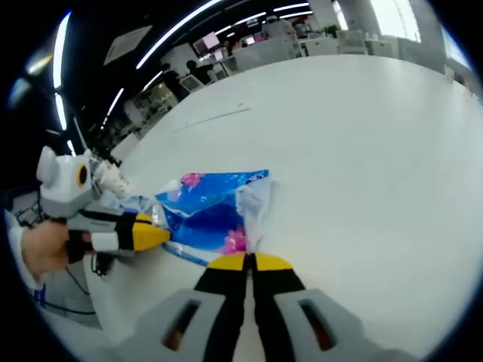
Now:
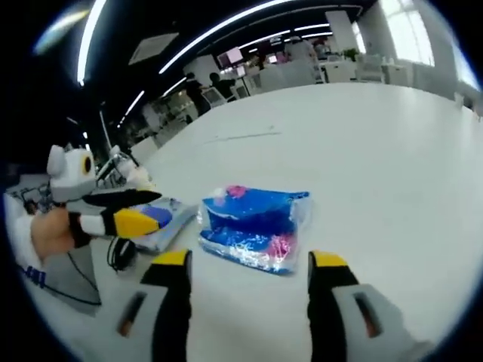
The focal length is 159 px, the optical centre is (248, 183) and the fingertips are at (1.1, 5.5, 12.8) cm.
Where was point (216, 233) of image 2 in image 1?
[175, 230]
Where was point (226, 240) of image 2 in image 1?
[183, 239]
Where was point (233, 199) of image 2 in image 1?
[189, 189]
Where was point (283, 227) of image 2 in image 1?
[238, 218]
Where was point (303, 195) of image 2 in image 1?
[262, 174]
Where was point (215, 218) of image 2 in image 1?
[170, 214]
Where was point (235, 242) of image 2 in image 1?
[191, 240]
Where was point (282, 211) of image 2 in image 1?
[227, 203]
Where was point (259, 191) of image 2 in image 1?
[216, 176]
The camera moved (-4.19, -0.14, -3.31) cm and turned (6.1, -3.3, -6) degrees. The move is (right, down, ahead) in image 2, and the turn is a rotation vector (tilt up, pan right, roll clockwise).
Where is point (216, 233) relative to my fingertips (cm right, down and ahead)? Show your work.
Same point in image 1: (175, 230)
Lens distortion: too large to triangulate
Estimated depth ≈ 20.3 cm
Right of the camera ≈ -4.2 cm
Down from the camera ≈ 6.7 cm
From the fingertips = (right, down, depth) - fingertips = (-4.2, 6.7, 20.3) - (1.1, 5.5, 12.8) = (-5.3, 1.2, 7.5) cm
Is that point where the fingertips would close? no
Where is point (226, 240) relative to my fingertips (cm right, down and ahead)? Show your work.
Same point in image 1: (183, 239)
Lens distortion: too large to triangulate
Estimated depth ≈ 18.9 cm
Right of the camera ≈ -2.8 cm
Down from the camera ≈ 7.2 cm
From the fingertips = (right, down, depth) - fingertips = (-2.8, 7.2, 18.9) - (1.1, 5.5, 12.8) = (-3.9, 1.7, 6.1) cm
Is that point where the fingertips would close? no
